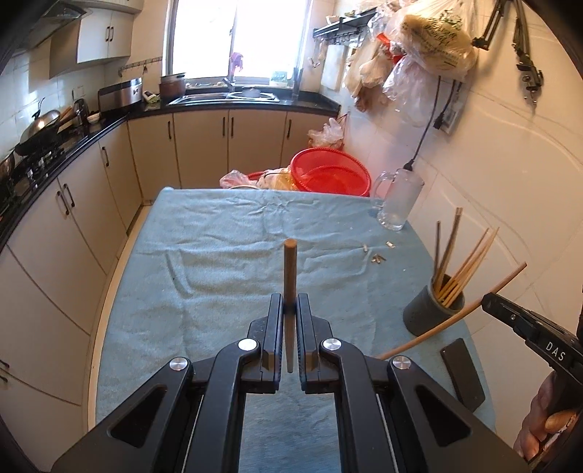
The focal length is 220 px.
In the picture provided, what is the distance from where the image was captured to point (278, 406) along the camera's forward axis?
0.24 meters

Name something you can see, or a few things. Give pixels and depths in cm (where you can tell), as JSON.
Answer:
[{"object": "dark flat slab", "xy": [463, 375]}, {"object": "blue cloth-covered table", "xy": [219, 255], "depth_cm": 41.3}, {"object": "glass mug", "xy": [399, 204]}, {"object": "wooden chopstick", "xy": [290, 269]}, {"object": "holder", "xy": [432, 313], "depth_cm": 29.8}, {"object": "red basin", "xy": [328, 175], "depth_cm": 100.3}]

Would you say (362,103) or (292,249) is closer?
(292,249)

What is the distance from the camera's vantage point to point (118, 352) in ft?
0.78

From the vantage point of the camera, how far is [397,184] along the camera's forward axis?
1.610 ft

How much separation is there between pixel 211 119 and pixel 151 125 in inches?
16.92

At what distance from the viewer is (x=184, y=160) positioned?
1.37 metres

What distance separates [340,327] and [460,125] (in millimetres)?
649

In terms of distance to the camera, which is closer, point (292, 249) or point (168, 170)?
point (292, 249)

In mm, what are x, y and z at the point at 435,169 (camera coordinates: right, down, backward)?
(476, -238, -587)

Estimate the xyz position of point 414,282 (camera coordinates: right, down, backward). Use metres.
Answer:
(0.279, 0.088, -0.437)

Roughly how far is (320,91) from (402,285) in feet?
5.79

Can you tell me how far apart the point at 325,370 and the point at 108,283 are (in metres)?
1.45

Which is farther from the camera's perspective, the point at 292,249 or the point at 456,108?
the point at 456,108

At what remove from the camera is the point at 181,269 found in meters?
0.38

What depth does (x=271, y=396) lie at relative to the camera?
25.3 cm

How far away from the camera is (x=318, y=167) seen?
1.01 metres

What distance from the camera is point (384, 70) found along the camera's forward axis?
2.169ft
